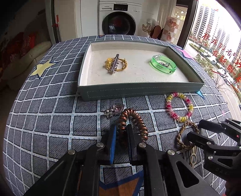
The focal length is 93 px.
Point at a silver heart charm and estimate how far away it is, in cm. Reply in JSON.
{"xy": [115, 111], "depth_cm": 14.3}
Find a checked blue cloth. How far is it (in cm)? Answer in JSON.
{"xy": [45, 108], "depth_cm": 13.6}
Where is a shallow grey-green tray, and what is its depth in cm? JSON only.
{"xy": [140, 91], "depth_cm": 15.6}
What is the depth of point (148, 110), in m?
0.151
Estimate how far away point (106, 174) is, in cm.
9.2
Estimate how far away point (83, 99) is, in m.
0.147
